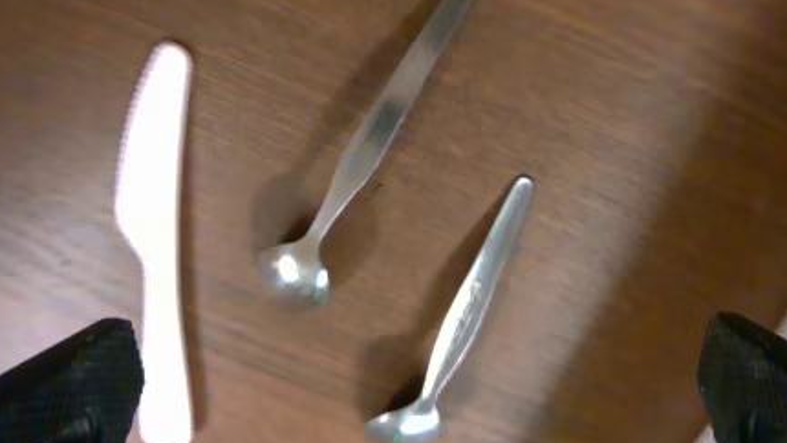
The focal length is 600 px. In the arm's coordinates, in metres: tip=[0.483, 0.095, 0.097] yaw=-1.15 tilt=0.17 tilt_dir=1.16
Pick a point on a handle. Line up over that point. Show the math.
Handle: at (163, 410)
Going straight down, the gripper lands at: (458, 140)
Gap right in the picture ≈ -0.120 m
Gap up in the picture ≈ -0.127 m
Picture right, in the arm's axes = (cos(yaw), sin(yaw)) = (cos(-1.15), sin(-1.15)) = (0.408, -0.913)
Picture up, in the arm's axes = (-sin(yaw), cos(yaw)) = (0.913, 0.408)
Move = gap right * picture right + gap up * picture up = -0.120 * (0.408, -0.913) + (-0.127) * (0.913, 0.408) = (-0.165, 0.058) m
Target = tip + move = (0.483, 0.095) + (-0.165, 0.058) = (0.318, 0.153) m
Length of the move = sqrt((-0.165)^2 + 0.058^2) = 0.175 m
Lined up before moving (within 0.02 m)? 0.175 >= 0.02, so no
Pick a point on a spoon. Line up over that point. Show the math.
Spoon: at (409, 427)
Going straight down, the gripper lands at: (458, 140)
Gap right in the picture ≈ -0.016 m
Gap up in the picture ≈ -0.118 m
Picture right, in the arm's axes = (cos(yaw), sin(yaw)) = (cos(-1.15), sin(-1.15)) = (0.408, -0.913)
Picture up, in the arm's axes = (-sin(yaw), cos(yaw)) = (0.913, 0.408)
Move = gap right * picture right + gap up * picture up = -0.016 * (0.408, -0.913) + (-0.118) * (0.913, 0.408) = (-0.114, -0.034) m
Target = tip + move = (0.483, 0.095) + (-0.114, -0.034) = (0.369, 0.061) m
Length of the move = sqrt((-0.114)^2 + (-0.034)^2) = 0.119 m
Lined up before moving (within 0.02 m)? 0.119 >= 0.02, so no
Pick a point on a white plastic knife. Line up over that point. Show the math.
White plastic knife: at (149, 189)
Going straight down, the gripper lands at: (458, 140)
Gap right in the picture ≈ -0.110 m
Gap up in the picture ≈ -0.023 m
Picture right, in the arm's axes = (cos(yaw), sin(yaw)) = (cos(-1.15), sin(-1.15)) = (0.408, -0.913)
Picture up, in the arm's axes = (-sin(yaw), cos(yaw)) = (0.913, 0.408)
Move = gap right * picture right + gap up * picture up = -0.110 * (0.408, -0.913) + (-0.023) * (0.913, 0.408) = (-0.066, 0.091) m
Target = tip + move = (0.483, 0.095) + (-0.066, 0.091) = (0.417, 0.186) m
Length of the move = sqrt((-0.066)^2 + 0.091^2) = 0.112 m
Lined up before moving (within 0.02 m)? 0.112 >= 0.02, so no
